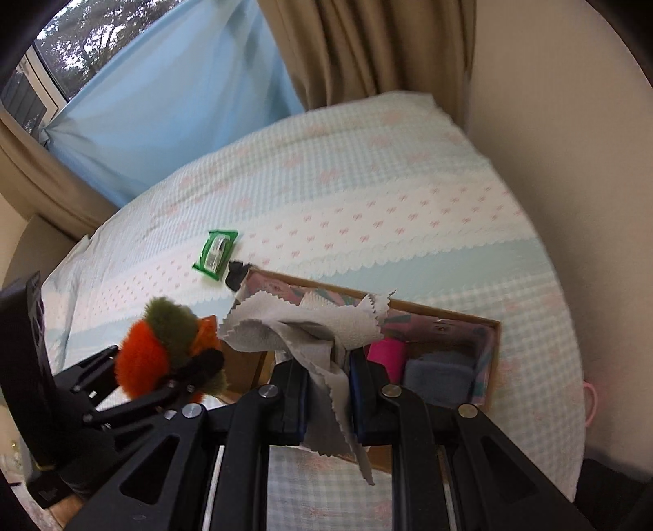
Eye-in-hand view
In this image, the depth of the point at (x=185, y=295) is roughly 47.2 cm.
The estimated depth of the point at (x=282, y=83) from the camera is 69.6 cm.
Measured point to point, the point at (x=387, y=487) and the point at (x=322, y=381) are 28.7 cm apart.
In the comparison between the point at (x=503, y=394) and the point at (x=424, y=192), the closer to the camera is the point at (x=503, y=394).
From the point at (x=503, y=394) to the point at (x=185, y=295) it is 59.4 cm.
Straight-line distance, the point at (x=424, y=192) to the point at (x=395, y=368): 31.7 cm.
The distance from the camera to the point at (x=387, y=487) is 23.1 cm.
